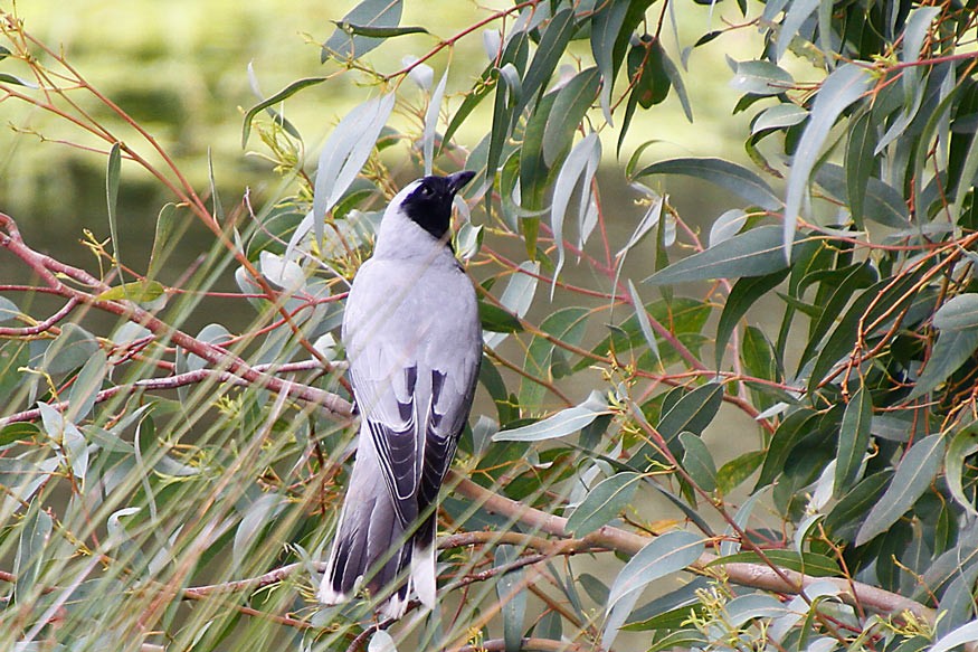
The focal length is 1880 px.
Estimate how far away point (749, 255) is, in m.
1.291
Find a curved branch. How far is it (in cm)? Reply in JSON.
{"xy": [732, 569], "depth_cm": 128.3}
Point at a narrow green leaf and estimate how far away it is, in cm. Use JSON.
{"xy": [817, 138], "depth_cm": 107.0}
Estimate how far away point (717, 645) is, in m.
1.157
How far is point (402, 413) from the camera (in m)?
1.451
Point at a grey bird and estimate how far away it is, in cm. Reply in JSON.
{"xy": [404, 398], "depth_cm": 146.2}
